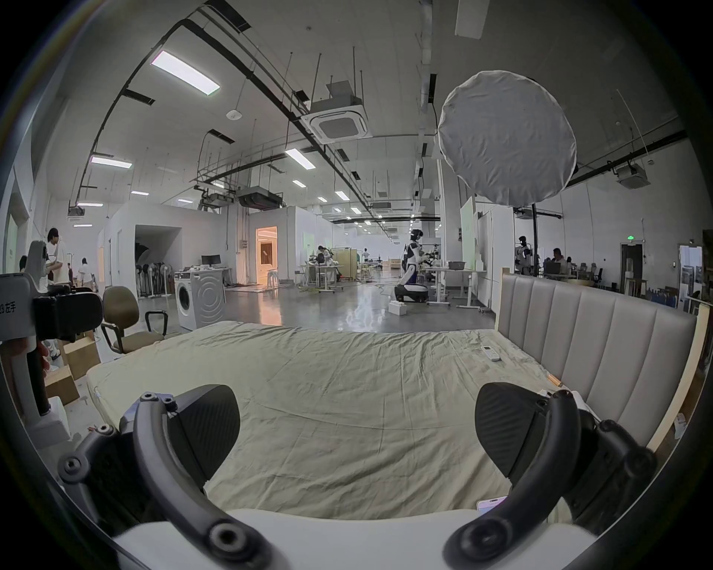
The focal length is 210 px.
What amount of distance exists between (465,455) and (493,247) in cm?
351.9

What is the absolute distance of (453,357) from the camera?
842 mm

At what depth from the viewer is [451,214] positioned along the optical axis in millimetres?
5534

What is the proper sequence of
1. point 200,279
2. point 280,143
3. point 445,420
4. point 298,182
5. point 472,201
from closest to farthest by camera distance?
1. point 445,420
2. point 200,279
3. point 472,201
4. point 280,143
5. point 298,182

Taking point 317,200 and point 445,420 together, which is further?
point 317,200

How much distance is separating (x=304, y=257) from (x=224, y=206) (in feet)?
13.065

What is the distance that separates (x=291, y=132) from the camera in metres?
4.495

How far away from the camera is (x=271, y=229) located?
7.528 meters

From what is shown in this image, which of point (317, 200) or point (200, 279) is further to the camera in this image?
point (317, 200)

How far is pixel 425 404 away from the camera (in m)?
0.558

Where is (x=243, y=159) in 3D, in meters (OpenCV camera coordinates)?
(-4.094, -4.556, 6.031)

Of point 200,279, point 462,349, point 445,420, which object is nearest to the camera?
point 445,420

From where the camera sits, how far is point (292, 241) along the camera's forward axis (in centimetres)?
731.7

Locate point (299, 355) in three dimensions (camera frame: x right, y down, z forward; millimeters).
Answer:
(-267, 328, 922)

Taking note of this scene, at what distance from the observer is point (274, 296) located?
541.5 cm

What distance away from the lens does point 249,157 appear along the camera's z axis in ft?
19.662

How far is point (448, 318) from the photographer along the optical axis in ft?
10.212

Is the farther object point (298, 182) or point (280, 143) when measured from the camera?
point (298, 182)

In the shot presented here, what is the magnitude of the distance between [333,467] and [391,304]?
10.771 ft

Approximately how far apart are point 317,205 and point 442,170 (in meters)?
4.910

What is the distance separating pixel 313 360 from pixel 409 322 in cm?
235.9

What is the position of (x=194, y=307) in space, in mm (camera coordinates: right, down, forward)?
(-2143, 296, 2242)

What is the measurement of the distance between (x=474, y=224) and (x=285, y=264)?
20.383 feet
